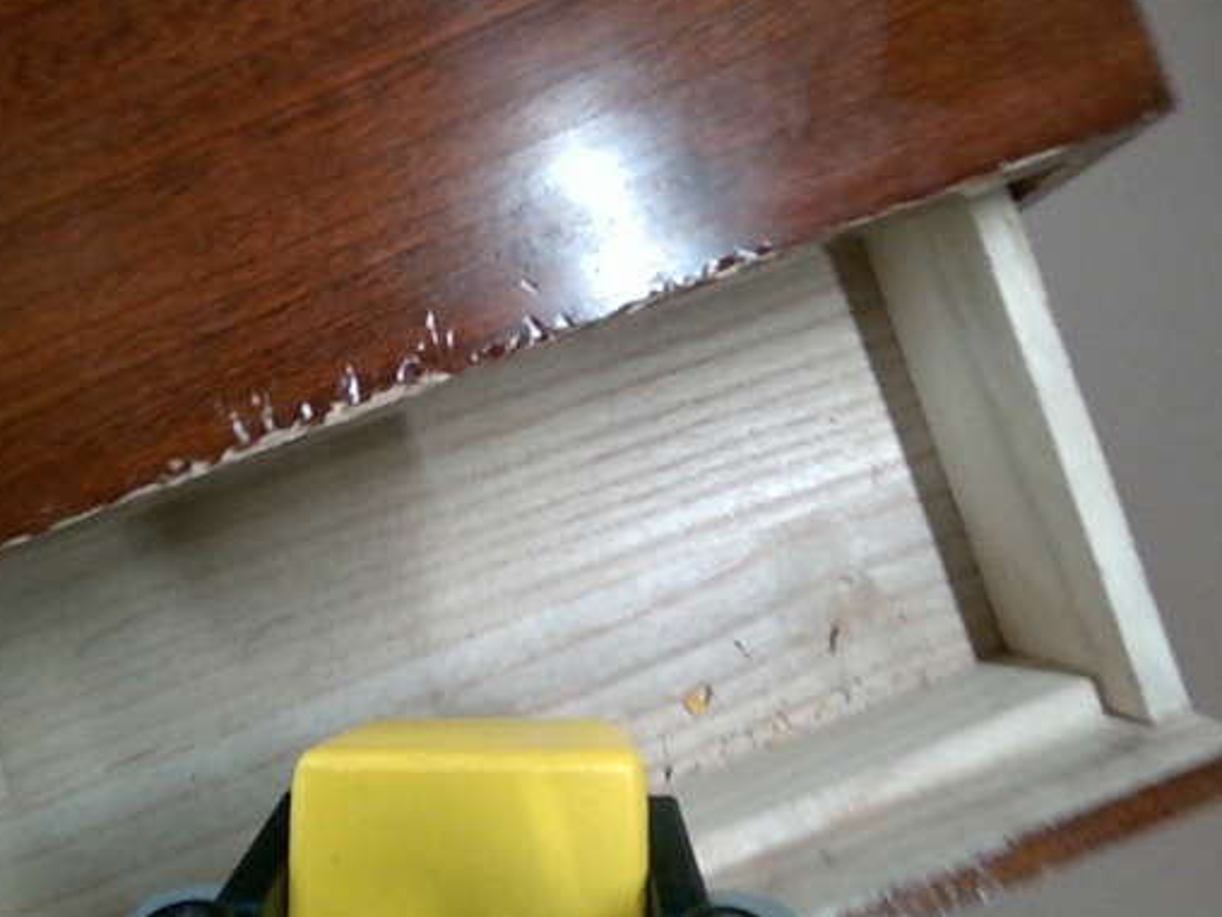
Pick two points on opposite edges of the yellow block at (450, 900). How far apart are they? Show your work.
Actual span ≈ 4.8 cm
Edges: (289, 900), (643, 900)
Apparent span = 643 - 289 = 354 px
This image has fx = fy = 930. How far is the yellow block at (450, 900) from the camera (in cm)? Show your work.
Depth = focal length * actual span / apparent span = 930 * 4.8 / 354 = 12.6 cm
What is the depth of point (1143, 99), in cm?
16.7
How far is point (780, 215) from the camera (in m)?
0.161
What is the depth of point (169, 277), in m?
0.155
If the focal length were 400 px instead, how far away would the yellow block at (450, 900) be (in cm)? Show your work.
Depth = focal length * actual span / apparent span = 400 * 4.8 / 354 = 5.4 cm
